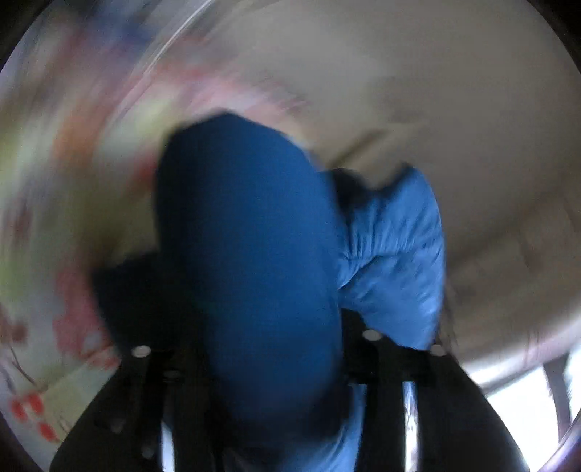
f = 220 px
**Question:** How far from the surface at column 371, row 86 is the surface at column 288, row 88 (m)? A rough figure will do. Tell me briefly.
**Answer:** 0.45m or so.

**Question:** i need the depth for the surface at column 371, row 86
I need it in m. A rough figure will do. Tell me briefly.
**Answer:** I'd say 0.88m.

**Question:** I need to know: is the surface at column 274, row 73 over 2m from the camera? Return a boolean.
**Answer:** False

**Question:** Is the surface at column 288, row 88 nearer to the point the photo was taken from than the surface at column 476, row 285? Return a boolean.
**Answer:** False

**Question:** Let me know the depth of the surface at column 299, row 68. I need it in m. A rough figure will do. Tell me briefly.
**Answer:** Roughly 0.97m.

**Question:** How far from the surface at column 299, row 68 is the surface at column 476, row 285 (m)? A rough figure will do. Tell me briefly.
**Answer:** Around 1.36m, point to point.

**Question:** How much distance separates the camera from the surface at column 322, row 70 (m)? A rough figure will do. Tell me briefly.
**Answer:** 0.93m.

